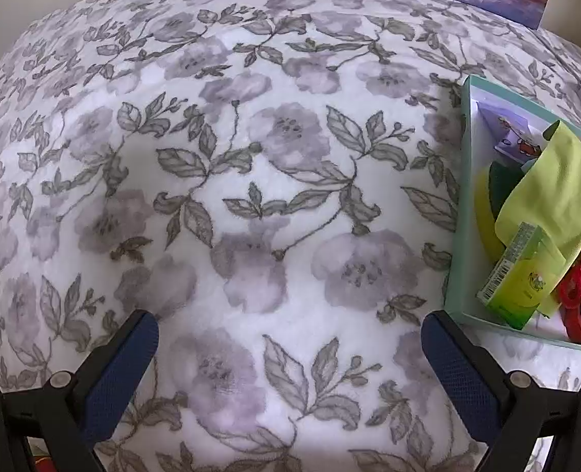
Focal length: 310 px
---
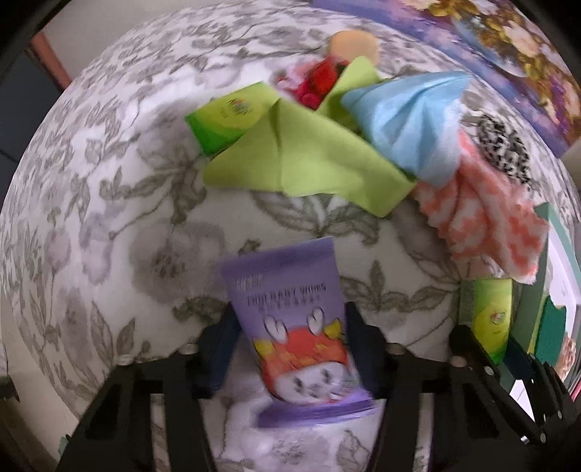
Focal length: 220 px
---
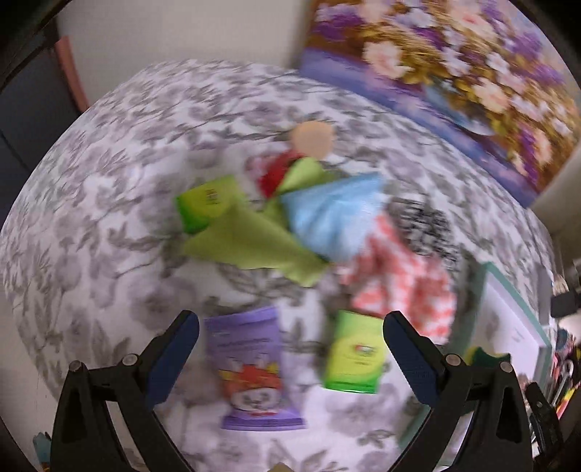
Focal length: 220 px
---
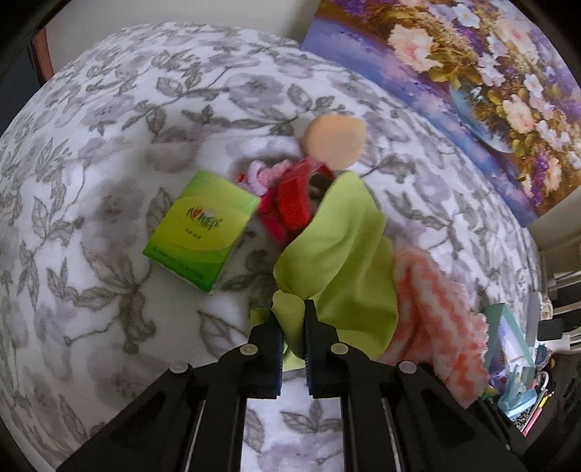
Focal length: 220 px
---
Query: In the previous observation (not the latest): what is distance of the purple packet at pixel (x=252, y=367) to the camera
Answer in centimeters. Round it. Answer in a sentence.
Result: The depth is 14 centimeters.
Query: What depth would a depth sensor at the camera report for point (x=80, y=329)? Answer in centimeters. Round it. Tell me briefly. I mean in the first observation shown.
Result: Roughly 20 centimeters from the viewpoint.
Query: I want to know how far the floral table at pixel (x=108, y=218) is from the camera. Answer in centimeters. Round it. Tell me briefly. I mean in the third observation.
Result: Roughly 20 centimeters.
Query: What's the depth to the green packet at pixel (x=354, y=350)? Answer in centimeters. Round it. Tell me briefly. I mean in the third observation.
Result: About 15 centimeters.
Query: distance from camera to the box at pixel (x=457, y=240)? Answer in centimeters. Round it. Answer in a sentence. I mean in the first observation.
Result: It's roughly 20 centimeters from the lens.
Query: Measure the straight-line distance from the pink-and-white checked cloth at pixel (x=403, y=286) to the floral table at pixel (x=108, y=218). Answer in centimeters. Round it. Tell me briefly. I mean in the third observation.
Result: Approximately 31 centimeters.
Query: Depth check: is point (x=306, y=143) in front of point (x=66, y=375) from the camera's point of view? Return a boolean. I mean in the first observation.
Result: False
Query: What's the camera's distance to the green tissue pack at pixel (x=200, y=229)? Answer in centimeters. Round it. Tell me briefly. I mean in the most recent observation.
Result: 11 centimeters from the camera.
